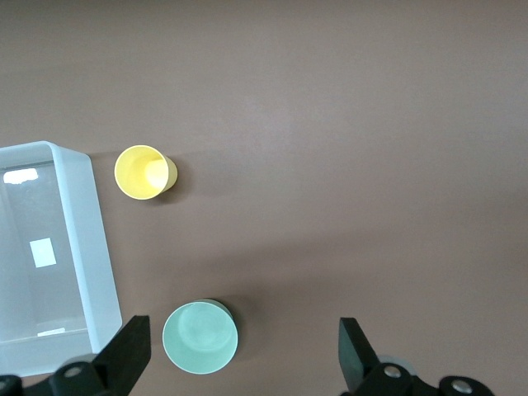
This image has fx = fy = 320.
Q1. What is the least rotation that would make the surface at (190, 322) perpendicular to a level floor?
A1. ~85 degrees

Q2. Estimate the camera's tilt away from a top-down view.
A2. ~5 degrees

